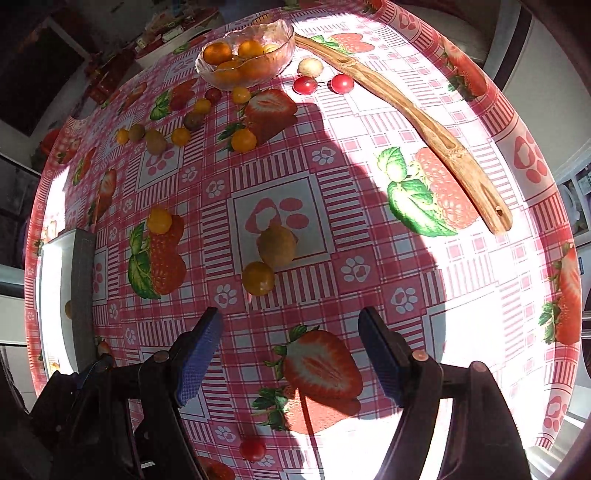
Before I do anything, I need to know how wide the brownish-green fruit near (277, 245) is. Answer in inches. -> around 1.0 in
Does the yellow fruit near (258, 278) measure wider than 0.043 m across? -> no
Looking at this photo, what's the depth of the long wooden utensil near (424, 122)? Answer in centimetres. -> around 14.8 cm
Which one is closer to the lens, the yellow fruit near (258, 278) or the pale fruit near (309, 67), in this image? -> the yellow fruit
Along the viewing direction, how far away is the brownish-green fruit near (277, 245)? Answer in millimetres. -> around 144 mm
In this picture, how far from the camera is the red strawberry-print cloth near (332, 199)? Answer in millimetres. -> around 161 mm
